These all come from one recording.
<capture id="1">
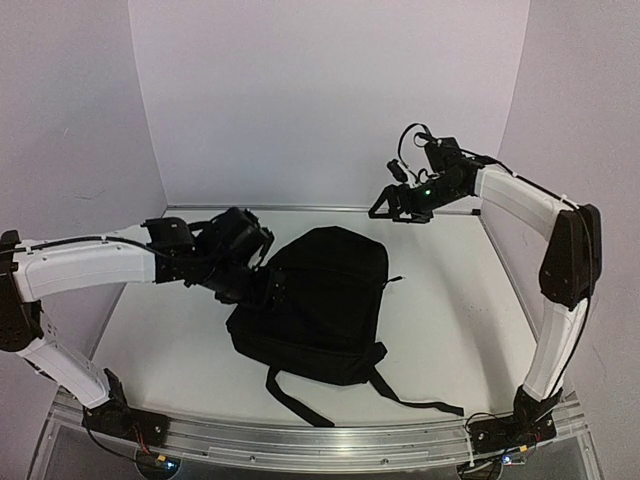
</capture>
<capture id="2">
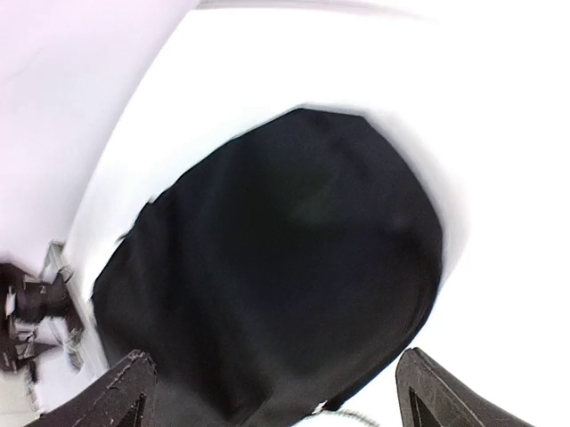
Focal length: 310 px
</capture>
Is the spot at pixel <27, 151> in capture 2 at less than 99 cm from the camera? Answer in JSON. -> {"estimate": true}
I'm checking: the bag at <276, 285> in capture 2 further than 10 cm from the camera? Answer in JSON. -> {"estimate": true}
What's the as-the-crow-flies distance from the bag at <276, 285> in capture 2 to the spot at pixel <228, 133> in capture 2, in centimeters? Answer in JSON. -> {"estimate_cm": 25.7}
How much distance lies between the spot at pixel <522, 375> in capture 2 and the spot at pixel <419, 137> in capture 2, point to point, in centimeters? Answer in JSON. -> {"estimate_cm": 26.0}
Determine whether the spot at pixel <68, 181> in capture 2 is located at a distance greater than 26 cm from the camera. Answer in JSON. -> {"estimate": true}
